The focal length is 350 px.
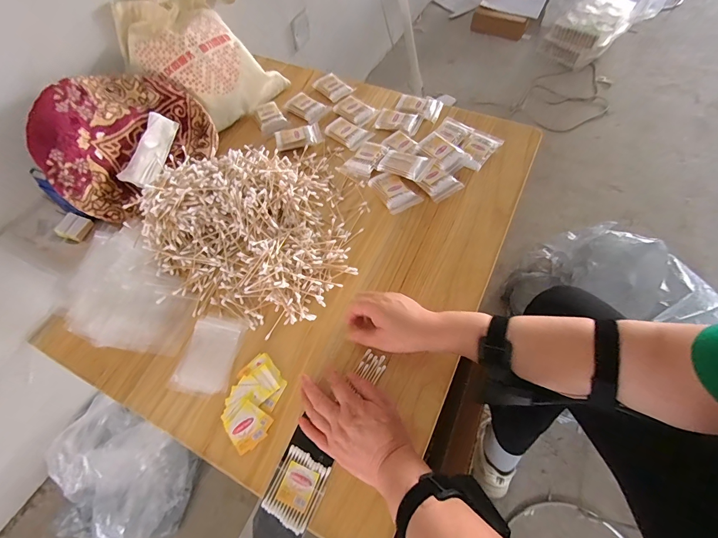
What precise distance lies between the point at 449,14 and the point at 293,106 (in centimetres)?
156.1

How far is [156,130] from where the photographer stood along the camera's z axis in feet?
2.08

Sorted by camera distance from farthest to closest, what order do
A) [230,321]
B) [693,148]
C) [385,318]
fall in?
[693,148] → [230,321] → [385,318]

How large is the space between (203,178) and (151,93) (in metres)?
0.24

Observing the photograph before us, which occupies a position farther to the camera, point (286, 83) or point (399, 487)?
point (286, 83)

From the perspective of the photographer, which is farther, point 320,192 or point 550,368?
point 320,192

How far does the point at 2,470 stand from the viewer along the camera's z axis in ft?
3.04

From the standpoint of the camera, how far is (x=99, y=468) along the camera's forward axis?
744 millimetres

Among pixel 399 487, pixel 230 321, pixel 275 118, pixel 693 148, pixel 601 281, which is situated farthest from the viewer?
pixel 693 148

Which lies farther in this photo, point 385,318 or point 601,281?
point 601,281

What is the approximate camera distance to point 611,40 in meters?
1.57

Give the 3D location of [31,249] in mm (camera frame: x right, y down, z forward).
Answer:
(-548, -32, 592)

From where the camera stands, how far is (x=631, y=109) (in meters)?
1.47

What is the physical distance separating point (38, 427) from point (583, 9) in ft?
8.31

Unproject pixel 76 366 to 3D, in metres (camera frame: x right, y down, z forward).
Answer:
(-0.412, 0.142, 0.515)

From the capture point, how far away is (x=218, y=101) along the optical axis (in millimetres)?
705

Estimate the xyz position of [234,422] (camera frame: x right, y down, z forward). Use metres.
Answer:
(-0.163, 0.200, 0.462)

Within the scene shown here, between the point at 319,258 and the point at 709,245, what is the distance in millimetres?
1322

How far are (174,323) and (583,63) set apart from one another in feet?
6.51

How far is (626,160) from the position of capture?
1.31m

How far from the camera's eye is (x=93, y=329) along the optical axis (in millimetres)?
516

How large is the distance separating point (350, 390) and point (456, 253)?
27.5 centimetres

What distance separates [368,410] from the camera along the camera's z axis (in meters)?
0.42
